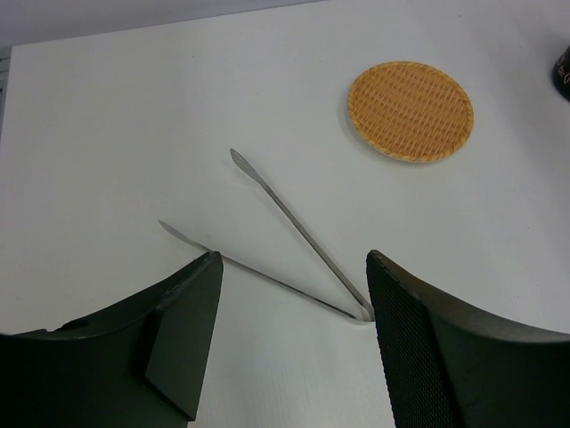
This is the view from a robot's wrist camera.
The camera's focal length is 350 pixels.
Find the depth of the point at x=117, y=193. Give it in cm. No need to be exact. 45 centimetres.
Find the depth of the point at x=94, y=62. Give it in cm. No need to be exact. 54 centimetres.
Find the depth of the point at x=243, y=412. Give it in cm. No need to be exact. 35 centimetres.
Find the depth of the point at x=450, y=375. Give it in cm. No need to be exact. 7 centimetres.
